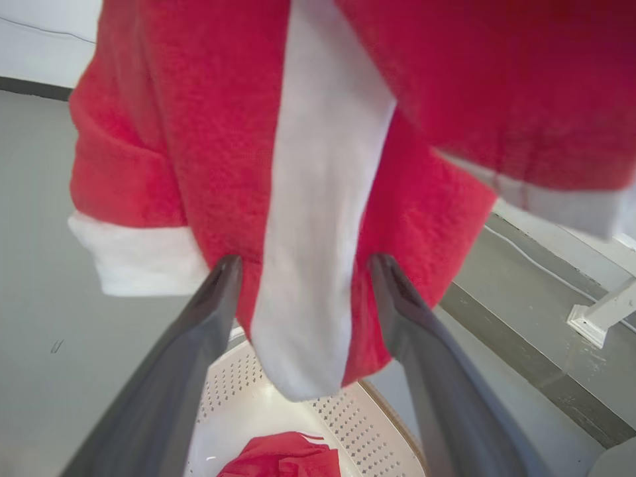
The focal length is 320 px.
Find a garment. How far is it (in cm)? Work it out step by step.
Position in the image: (286, 454)
Opposite edges: (240, 454), (337, 454)
Size in the image = 337 - 240 = 97 px
Real size ≈ 13.3 cm
Depth = focal length × real size / size in the image = 320 × 13.3 / 97 = 43.9 cm
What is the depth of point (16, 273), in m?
0.558
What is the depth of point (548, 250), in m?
0.784
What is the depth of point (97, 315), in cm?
54.4
